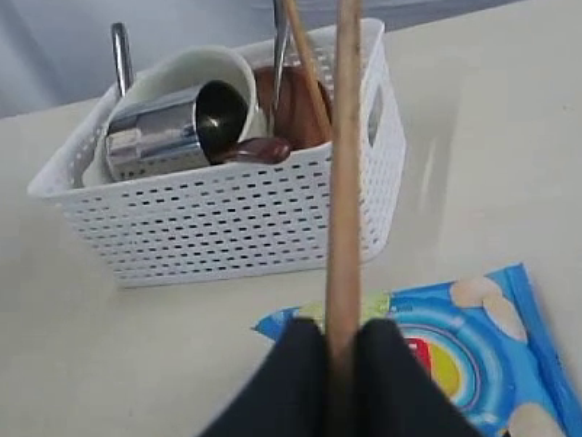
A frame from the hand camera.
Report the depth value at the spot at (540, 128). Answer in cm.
45.8 centimetres
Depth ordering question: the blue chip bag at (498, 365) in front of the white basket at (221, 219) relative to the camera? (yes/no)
Yes
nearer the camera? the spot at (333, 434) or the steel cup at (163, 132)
The spot at (333, 434)
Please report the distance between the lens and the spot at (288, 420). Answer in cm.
8.3 centimetres
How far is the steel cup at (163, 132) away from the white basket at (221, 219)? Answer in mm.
67 millimetres
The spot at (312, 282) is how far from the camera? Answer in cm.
42.7 centimetres
